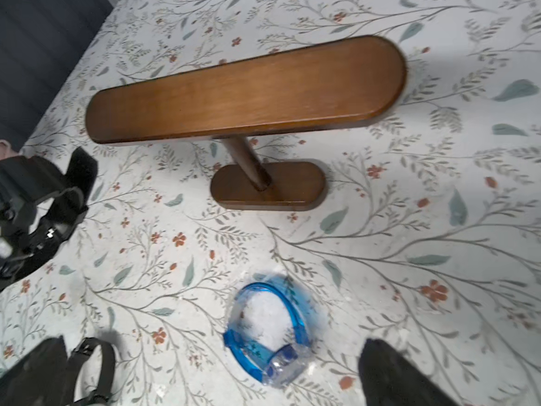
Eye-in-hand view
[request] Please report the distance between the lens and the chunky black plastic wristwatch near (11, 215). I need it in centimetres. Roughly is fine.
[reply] 12
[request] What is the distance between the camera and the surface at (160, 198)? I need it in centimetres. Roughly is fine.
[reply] 39
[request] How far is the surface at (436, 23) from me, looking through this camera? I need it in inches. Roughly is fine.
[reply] 14
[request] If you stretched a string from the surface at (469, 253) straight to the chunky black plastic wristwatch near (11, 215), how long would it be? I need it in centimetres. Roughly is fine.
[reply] 31
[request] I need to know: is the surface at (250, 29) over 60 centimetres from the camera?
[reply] Nope
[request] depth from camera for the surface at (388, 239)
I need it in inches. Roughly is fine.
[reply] 12
